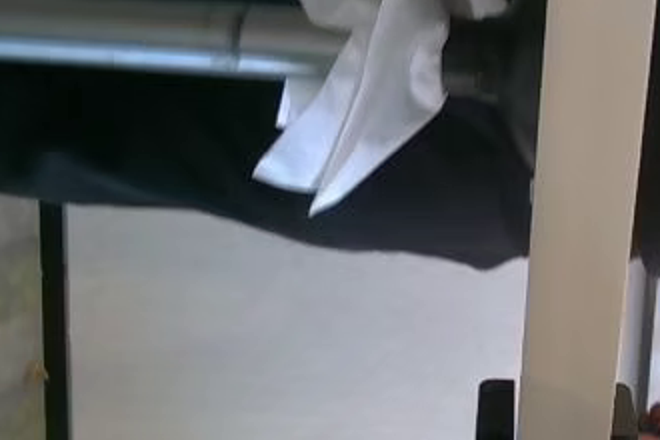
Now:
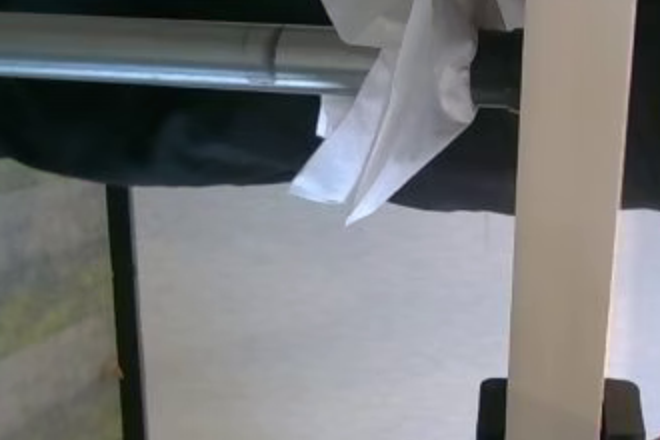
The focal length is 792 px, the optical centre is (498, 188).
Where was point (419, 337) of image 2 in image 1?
[352, 345]
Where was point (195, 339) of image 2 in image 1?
[125, 341]
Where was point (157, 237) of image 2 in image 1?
[90, 237]
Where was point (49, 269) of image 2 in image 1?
out of view
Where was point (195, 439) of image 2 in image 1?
out of view
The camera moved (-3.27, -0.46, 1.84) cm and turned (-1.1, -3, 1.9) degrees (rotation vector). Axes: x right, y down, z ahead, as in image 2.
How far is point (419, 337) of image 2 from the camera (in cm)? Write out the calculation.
Match in image 1: (352, 345)
Lens distortion: small
Corrected for the turn = (352, 345) rotated by (1.1, 3, -1.9) degrees = (400, 332)
Parallax in x = 400 - 419 = -19 px
Pixels from centre = 400 - 498 = -98 px
Depth = (focal length * move right - pixels from centre * move ahead) / parallax = (792 * (-3.27) - (-98) * 1.84) / (-19) = (-2589.84 - (-180.32)) / (-19) = -2409.52 / (-19) = 126.8 cm
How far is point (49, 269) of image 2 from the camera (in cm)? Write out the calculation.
Match in image 1: out of view, so can't triangulate
Depth ≈ 114.3 cm
